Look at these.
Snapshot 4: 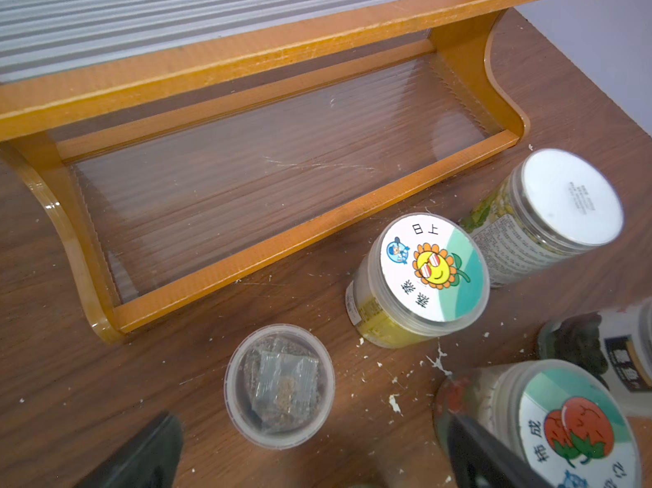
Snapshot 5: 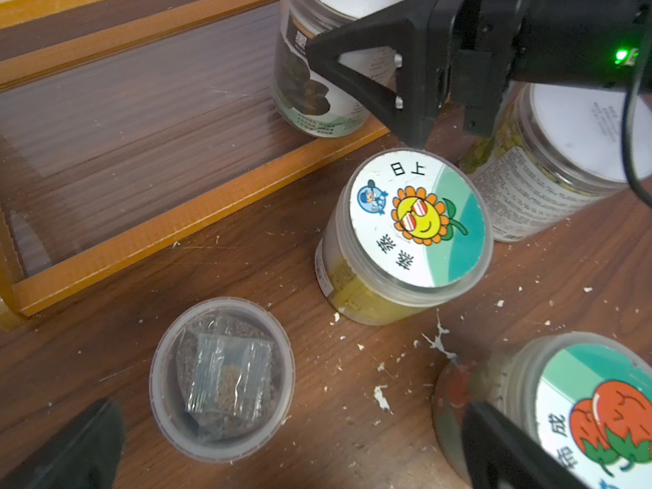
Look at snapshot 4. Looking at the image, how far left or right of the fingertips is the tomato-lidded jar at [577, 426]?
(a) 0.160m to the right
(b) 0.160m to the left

a

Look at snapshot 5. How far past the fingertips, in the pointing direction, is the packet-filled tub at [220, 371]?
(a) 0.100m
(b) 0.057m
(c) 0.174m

b

